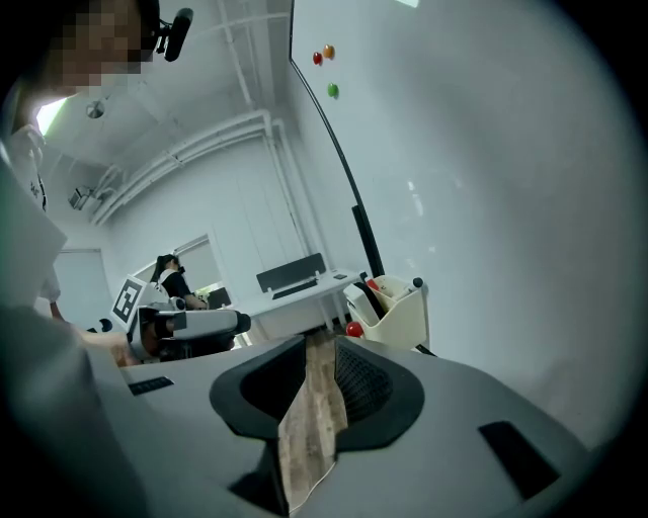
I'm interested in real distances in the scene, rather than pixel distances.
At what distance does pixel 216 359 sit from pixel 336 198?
1592 mm

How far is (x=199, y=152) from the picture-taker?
1.50 metres

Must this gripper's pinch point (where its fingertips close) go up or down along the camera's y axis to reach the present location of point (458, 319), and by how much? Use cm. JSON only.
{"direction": "down", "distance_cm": 2.8}

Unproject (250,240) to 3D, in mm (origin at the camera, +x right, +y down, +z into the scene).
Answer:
(-905, -223, 1833)

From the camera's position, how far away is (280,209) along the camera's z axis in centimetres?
187.9

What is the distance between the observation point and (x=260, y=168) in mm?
1815

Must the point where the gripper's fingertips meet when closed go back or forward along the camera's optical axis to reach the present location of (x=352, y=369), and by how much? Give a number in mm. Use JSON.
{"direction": "back", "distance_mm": 28}

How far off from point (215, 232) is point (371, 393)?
224.5 centimetres

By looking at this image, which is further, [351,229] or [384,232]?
[351,229]

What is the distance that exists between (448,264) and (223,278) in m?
2.17

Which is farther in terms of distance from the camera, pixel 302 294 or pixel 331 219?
pixel 331 219

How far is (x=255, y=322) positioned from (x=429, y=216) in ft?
6.76

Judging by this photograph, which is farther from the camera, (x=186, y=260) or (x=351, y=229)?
(x=186, y=260)

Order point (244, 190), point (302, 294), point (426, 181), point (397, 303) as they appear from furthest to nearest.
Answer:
point (244, 190)
point (302, 294)
point (397, 303)
point (426, 181)

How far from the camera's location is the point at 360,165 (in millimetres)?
258

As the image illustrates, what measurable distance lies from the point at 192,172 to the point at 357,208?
261.3cm

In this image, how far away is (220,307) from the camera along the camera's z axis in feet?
5.57

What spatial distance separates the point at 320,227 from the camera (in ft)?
6.42

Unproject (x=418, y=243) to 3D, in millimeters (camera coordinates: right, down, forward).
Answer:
(138, -21, 195)

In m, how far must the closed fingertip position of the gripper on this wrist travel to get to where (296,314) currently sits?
1.98

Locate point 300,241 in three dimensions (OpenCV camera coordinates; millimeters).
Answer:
(-274, -210, 1921)

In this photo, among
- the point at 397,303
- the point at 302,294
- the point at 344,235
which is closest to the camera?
the point at 397,303

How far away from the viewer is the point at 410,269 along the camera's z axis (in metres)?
0.23

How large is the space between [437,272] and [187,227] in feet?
8.36

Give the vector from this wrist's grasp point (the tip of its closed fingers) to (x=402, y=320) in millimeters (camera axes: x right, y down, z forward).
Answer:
(130, 42, 101)

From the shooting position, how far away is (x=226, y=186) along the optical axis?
1.75m

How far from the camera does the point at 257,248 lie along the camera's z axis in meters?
1.85
